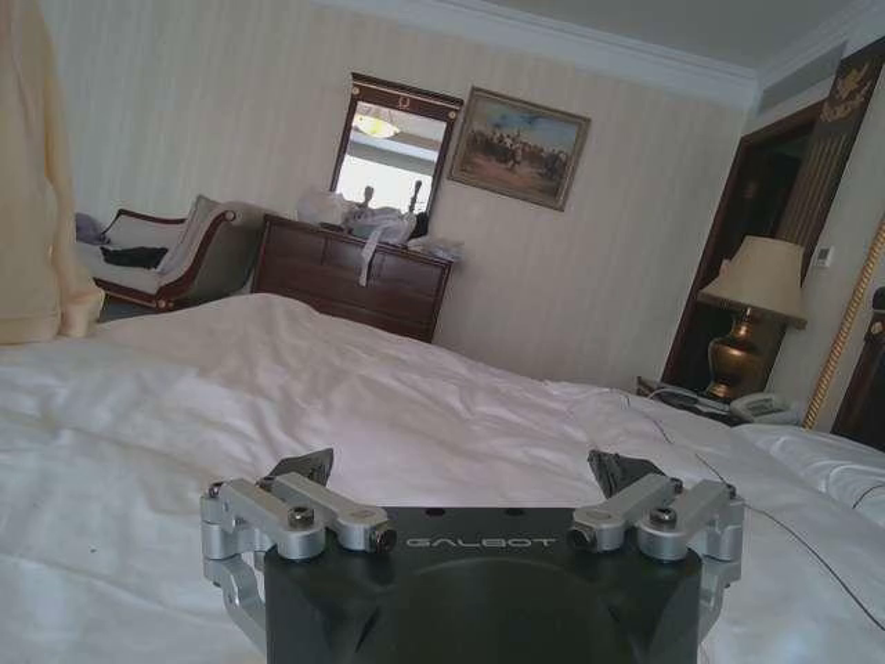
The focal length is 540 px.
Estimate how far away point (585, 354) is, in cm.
372.9
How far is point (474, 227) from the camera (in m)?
3.669
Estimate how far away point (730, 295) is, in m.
2.275
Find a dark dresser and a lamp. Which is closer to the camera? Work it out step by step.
Dark dresser: at (353, 282), depth ≈ 327.9 cm
Lamp: at (751, 310), depth ≈ 228.1 cm
Compare the depths: 228.1 < 327.9
Answer: lamp
